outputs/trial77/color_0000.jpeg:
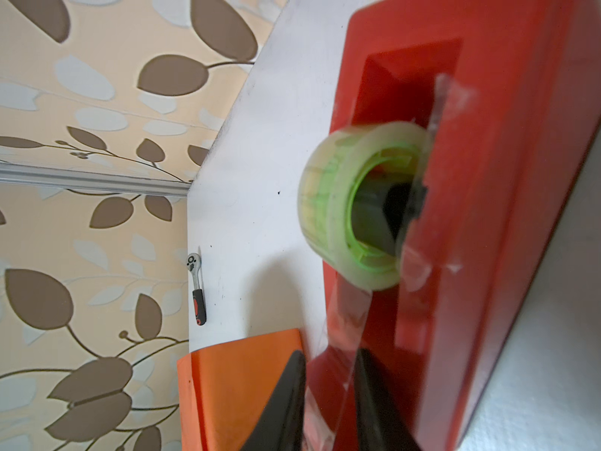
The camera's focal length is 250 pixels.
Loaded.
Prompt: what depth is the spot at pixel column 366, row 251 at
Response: Looks like 7.1 cm.

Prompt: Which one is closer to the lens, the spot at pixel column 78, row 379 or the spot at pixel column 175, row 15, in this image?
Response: The spot at pixel column 175, row 15, by the look of it.

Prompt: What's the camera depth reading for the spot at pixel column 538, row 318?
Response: Estimated at 8.4 cm.

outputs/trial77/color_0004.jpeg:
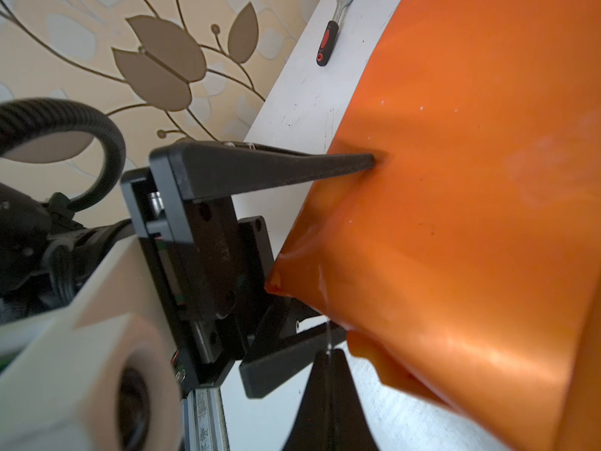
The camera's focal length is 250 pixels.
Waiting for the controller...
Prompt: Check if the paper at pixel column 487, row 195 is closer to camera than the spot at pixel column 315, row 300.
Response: Yes

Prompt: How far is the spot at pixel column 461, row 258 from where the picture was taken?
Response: About 6.5 cm.

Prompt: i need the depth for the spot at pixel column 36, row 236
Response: I'd say 13.0 cm.

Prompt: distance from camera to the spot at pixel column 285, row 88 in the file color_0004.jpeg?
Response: It's roughly 48.3 cm from the lens.

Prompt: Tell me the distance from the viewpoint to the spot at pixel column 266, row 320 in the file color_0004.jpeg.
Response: The spot at pixel column 266, row 320 in the file color_0004.jpeg sits about 14.3 cm away.

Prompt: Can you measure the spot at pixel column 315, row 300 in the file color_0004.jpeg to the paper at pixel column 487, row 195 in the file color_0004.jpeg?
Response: Looks like 7.2 cm.

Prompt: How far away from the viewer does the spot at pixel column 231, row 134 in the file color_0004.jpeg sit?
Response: Roughly 63.7 cm from the viewpoint.

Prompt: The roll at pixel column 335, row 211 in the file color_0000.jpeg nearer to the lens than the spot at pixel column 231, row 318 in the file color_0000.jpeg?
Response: Yes

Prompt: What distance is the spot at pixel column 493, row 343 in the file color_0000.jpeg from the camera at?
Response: 8.1 cm.

